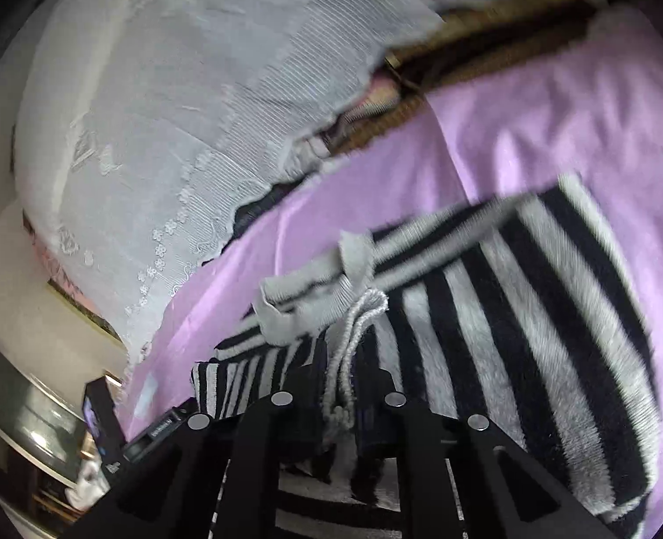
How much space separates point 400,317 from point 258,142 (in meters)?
0.44

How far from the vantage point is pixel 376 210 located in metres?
0.24

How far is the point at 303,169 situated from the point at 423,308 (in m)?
0.42

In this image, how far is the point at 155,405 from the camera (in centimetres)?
38.4

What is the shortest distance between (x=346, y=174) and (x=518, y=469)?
31.5cm

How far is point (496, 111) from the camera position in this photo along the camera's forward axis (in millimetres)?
173

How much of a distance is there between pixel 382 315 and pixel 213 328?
12.72 inches

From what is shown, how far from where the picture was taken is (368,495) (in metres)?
0.09

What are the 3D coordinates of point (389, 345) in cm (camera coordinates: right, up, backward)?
(3.2, -4.2, -14.3)

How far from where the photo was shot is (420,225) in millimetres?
182

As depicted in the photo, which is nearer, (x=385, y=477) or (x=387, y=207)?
(x=385, y=477)

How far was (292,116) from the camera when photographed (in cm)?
40.6

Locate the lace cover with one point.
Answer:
(162,134)

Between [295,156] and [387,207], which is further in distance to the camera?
[295,156]

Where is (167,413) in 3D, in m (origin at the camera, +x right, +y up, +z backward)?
(-0.174, -0.149, -0.216)

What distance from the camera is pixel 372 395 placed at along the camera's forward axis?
84mm

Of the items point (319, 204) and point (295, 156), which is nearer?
point (319, 204)

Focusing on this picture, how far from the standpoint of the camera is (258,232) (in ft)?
1.45

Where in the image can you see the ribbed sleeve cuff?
(359, 323)
